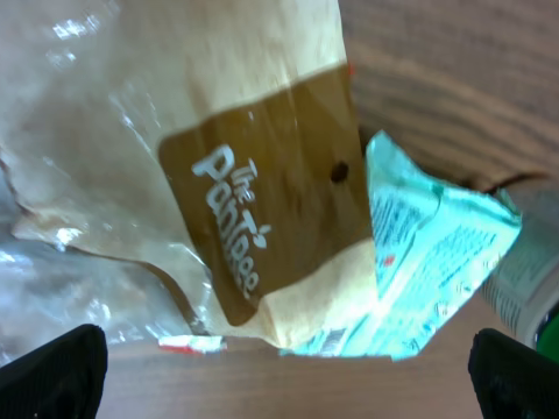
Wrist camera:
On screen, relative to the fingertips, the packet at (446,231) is higher.
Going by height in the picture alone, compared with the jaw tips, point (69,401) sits lower.
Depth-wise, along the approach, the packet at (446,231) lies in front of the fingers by 5.8 cm.
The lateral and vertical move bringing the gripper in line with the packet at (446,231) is 6.0 cm to the right and 0.2 cm up.
